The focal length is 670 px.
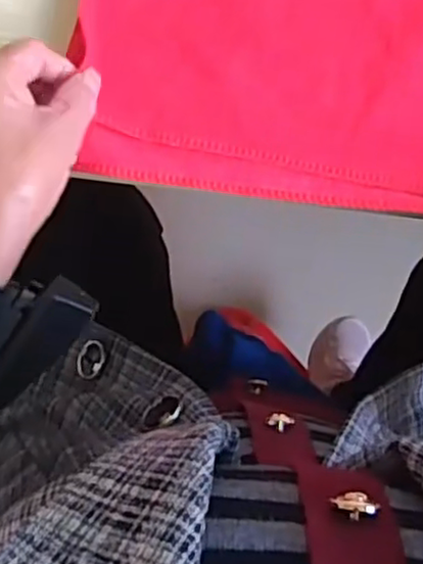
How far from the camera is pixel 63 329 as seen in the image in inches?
13.59

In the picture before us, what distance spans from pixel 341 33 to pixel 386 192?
0.343ft

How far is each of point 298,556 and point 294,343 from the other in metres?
0.916

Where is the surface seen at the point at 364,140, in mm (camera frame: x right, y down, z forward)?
(92, -86, 392)

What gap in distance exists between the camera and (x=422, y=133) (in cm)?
39.1

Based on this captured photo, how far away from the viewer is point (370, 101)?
395 mm

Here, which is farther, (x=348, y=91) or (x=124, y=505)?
(x=348, y=91)

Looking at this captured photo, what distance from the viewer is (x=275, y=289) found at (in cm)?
111.3

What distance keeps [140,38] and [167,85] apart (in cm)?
3.4

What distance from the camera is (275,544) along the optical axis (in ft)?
0.698

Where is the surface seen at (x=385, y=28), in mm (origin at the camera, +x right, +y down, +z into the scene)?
(109, -159, 397)

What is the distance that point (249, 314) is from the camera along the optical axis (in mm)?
1117

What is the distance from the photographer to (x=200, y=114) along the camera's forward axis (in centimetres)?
39.4

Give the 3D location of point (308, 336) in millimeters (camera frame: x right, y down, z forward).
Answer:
(158, 83, 1103)

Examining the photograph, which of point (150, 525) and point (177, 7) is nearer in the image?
point (150, 525)

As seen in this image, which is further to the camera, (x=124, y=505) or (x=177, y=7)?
(x=177, y=7)

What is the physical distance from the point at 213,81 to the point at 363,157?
0.102 metres

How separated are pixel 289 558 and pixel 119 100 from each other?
274mm

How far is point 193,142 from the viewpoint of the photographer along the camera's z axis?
1.284 feet

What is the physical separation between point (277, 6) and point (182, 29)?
0.201 ft

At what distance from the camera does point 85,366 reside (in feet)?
1.482
